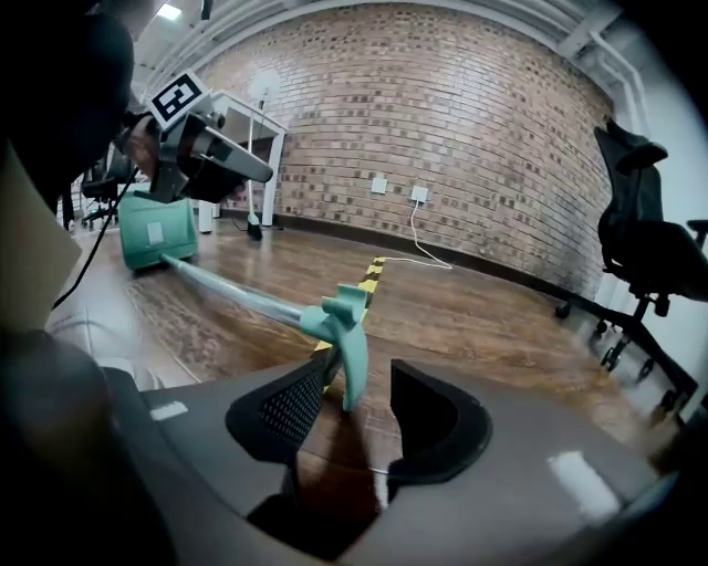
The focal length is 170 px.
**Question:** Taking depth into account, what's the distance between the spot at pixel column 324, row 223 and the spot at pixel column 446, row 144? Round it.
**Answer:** Best guess: 37 inches.

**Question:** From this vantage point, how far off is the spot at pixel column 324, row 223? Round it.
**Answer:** Roughly 44 inches from the viewpoint.

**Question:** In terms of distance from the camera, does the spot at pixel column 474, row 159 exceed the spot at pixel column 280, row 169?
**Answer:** no

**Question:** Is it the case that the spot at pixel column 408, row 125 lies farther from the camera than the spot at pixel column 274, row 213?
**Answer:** no

